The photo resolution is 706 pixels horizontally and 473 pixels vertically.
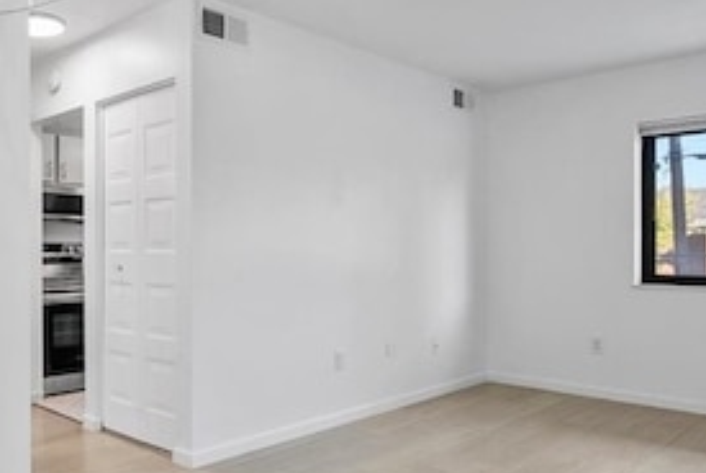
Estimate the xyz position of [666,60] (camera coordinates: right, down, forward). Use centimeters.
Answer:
(207, -123, 546)

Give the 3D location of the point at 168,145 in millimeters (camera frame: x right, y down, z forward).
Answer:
(-1054, -516, 3566)

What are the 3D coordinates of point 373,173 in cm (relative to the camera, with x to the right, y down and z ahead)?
(8, -43, 480)

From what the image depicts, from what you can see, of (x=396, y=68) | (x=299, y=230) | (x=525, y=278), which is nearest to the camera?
(x=299, y=230)

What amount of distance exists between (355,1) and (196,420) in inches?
95.8

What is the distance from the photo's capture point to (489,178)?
6.19 metres

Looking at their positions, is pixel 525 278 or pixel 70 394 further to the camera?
pixel 525 278

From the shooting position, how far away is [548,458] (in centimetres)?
400

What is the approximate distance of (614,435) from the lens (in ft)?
15.1

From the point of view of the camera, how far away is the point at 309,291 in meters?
4.18

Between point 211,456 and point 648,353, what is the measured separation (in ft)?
11.4

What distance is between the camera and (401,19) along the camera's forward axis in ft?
13.6

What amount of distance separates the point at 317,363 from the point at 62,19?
2.61 metres

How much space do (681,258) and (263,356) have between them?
11.0 feet

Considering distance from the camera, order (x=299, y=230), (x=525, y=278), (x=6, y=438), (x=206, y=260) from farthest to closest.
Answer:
1. (x=525, y=278)
2. (x=299, y=230)
3. (x=206, y=260)
4. (x=6, y=438)

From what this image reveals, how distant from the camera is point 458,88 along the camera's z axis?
588cm

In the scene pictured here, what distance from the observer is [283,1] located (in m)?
3.66

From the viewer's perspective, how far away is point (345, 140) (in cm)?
453

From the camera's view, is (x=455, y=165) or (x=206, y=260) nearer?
(x=206, y=260)

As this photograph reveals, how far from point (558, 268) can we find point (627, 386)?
0.99m

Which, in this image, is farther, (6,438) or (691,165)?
(691,165)

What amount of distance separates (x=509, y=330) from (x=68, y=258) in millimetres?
3773

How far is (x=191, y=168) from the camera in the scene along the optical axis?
3.40 meters
